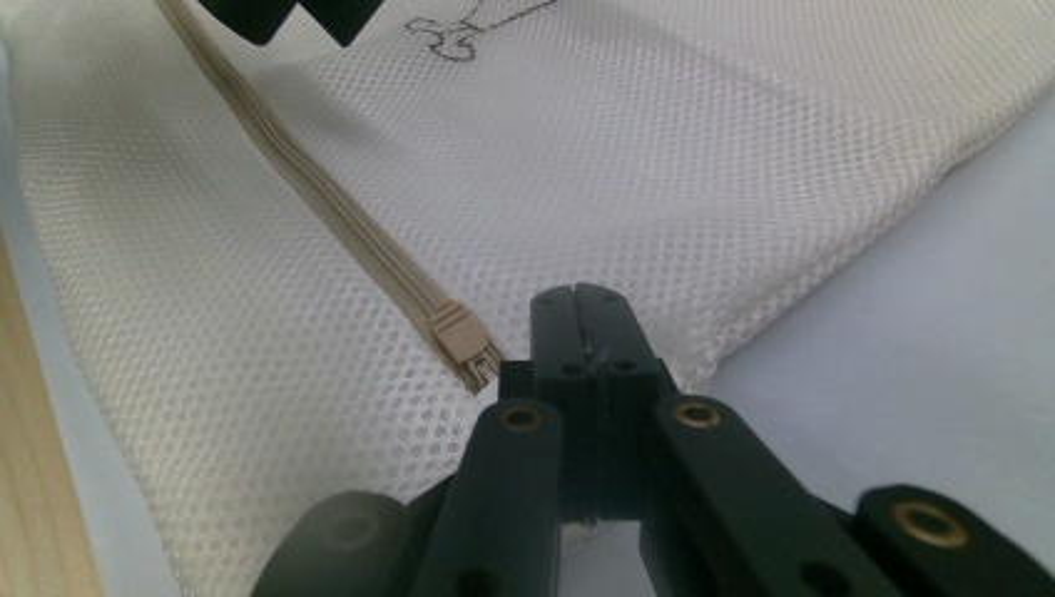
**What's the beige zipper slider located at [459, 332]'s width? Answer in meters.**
0.010

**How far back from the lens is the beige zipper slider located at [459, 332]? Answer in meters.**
0.125

